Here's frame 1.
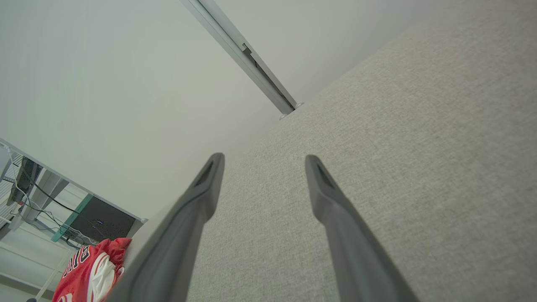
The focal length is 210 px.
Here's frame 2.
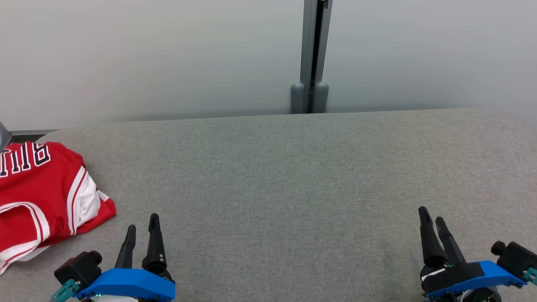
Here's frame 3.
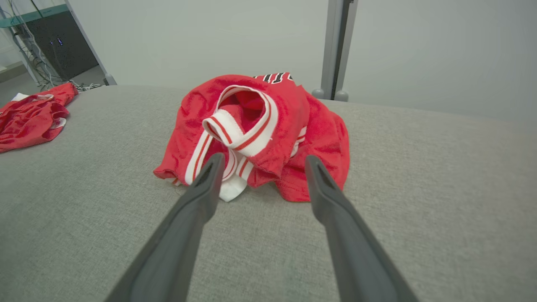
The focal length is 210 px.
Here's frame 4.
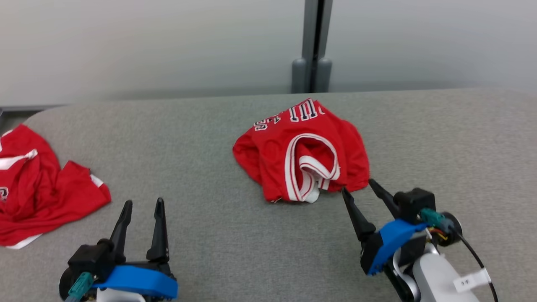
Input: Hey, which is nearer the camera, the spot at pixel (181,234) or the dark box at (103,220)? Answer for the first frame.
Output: The nearer one is the spot at pixel (181,234).
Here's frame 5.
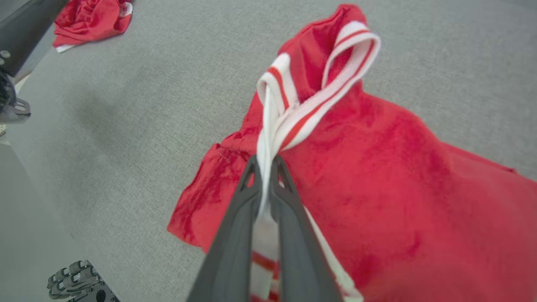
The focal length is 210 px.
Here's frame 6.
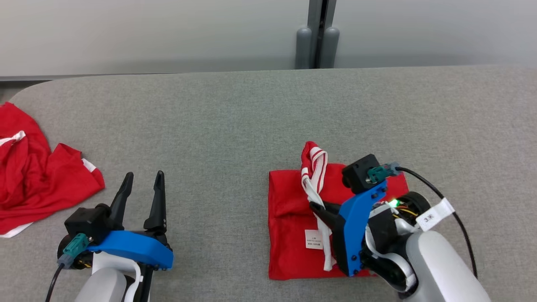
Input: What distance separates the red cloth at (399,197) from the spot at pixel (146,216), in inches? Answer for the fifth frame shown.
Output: Best guess: 8.6 in.
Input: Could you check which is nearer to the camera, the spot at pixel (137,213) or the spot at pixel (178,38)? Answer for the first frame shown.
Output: Should be the spot at pixel (178,38).
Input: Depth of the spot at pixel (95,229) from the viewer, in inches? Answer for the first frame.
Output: The spot at pixel (95,229) sits about 64.1 in away.
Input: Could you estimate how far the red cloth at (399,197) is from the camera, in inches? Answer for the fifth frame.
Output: Depth: 5.6 in.
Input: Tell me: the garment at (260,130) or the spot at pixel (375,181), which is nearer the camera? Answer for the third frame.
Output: That would be the garment at (260,130).
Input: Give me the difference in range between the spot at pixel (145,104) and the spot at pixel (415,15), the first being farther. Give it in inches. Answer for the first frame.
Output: by 7.3 in
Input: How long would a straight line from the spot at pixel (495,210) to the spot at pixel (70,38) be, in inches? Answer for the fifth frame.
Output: Around 21.6 in, point to point.
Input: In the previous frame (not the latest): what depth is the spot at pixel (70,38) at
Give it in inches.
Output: The spot at pixel (70,38) sits about 12.5 in away.
